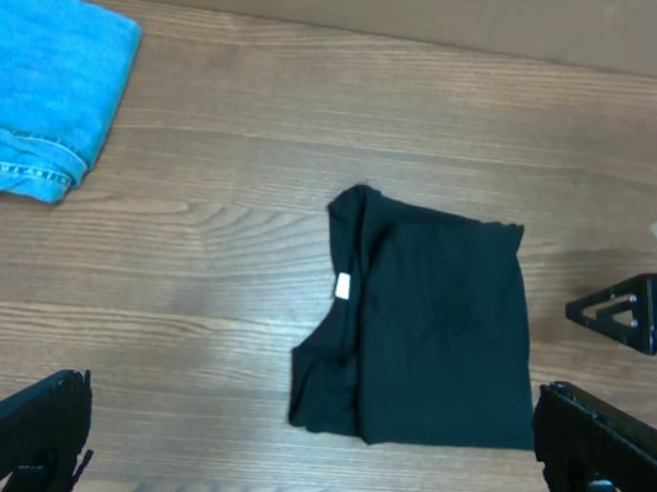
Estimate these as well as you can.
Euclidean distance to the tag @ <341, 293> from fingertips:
42 cm
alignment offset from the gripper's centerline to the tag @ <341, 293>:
right 3 cm, down 21 cm
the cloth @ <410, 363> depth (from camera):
49 cm
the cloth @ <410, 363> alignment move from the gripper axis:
right 10 cm, down 27 cm
